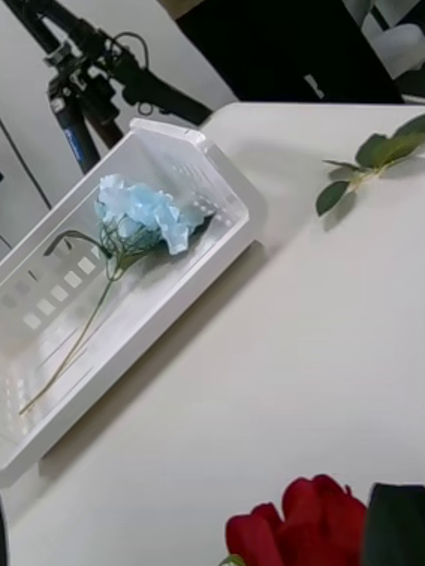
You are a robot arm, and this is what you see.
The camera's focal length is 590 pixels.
How far apart, point to point, are the point at 288,428 and the blue flower near 141,214?
A. 301 millimeters
B. 145 millimeters
C. 69 millimeters
Answer: A. 301 millimeters
How far apart, point to point, are the point at 424,222 and the point at 196,68?
A. 4079 millimeters
B. 8696 millimeters
C. 1913 millimeters
Answer: C. 1913 millimeters
How far apart, point to point, are the point at 89,301 and the point at 90,437?
A. 853 millimeters
B. 431 millimeters
C. 218 millimeters
Answer: C. 218 millimeters
How far apart, point to point, are the point at 126,319 and the point at 229,479?
A. 135 millimeters
B. 266 millimeters
C. 1032 millimeters
D. 524 millimeters
Answer: B. 266 millimeters
Depth reading at the point at 229,479?
A. 838 millimeters
B. 1754 millimeters
C. 192 millimeters
D. 401 millimeters
Answer: D. 401 millimeters
How far is the blue flower near 141,214 from me, looking through this camera?
A. 394 millimeters
B. 617 millimeters
Answer: B. 617 millimeters
